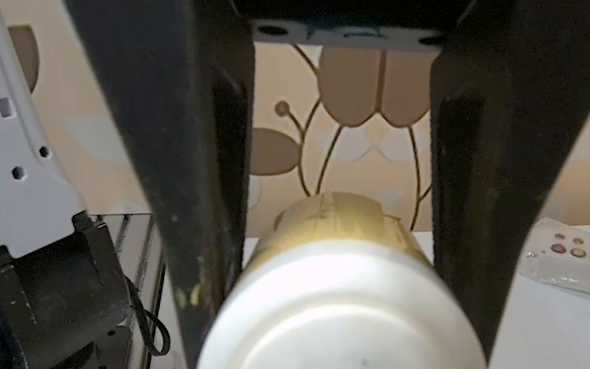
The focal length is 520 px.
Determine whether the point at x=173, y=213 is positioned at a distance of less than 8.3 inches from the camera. Yes.
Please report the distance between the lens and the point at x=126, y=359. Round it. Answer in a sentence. In this image, the depth of the point at x=126, y=359 is roughly 43 centimeters.
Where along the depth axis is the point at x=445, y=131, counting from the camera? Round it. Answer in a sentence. In camera coordinates, the point at x=445, y=131 has a depth of 12 centimeters.
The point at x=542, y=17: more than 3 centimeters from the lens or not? Yes.
